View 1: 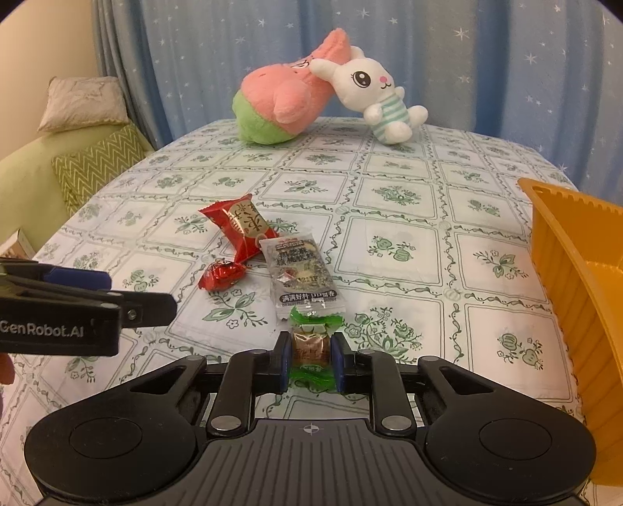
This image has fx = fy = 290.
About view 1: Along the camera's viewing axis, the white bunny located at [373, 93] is 36.4 centimeters out.
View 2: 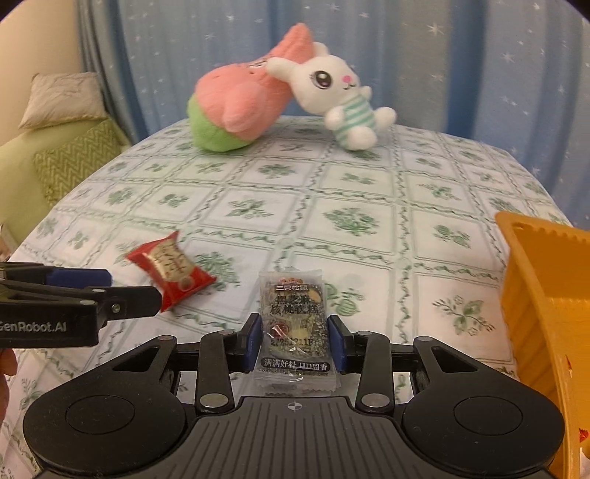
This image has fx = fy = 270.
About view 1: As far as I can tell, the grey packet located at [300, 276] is 18.7 centimeters from the camera.
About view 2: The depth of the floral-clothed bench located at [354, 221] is 25.0 centimeters.
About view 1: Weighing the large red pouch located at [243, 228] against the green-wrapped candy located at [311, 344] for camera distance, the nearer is the green-wrapped candy.
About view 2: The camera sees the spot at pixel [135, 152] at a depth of 43.9 centimeters.
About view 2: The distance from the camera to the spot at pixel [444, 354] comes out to 7.5 centimeters.
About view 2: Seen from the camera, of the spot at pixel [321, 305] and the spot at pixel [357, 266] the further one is the spot at pixel [357, 266].
